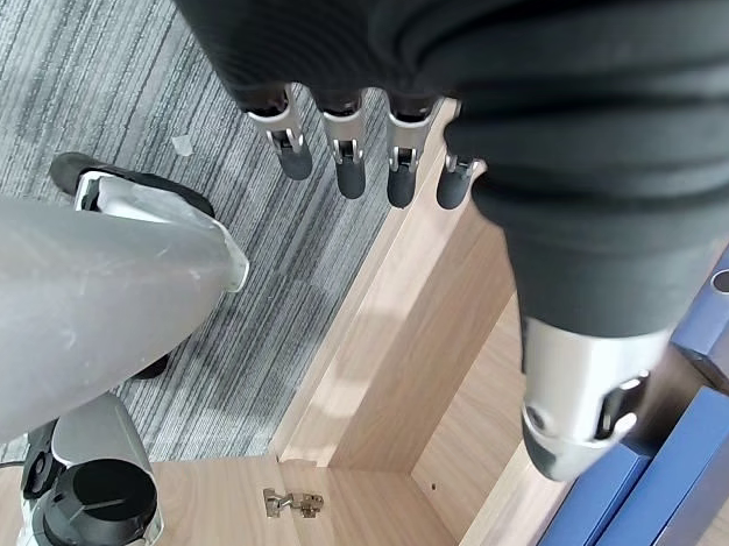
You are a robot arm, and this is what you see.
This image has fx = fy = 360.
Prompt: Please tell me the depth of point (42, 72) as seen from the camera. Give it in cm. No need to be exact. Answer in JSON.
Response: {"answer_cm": 45}

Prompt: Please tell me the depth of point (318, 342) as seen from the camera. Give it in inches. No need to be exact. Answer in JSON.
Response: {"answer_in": 26}

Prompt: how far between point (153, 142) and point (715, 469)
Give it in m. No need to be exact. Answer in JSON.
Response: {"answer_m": 0.73}

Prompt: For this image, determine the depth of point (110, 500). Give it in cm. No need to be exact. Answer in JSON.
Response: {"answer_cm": 28}

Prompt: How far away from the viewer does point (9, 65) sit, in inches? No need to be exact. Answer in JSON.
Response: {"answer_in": 17}

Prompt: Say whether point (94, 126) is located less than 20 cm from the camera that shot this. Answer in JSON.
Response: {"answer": false}

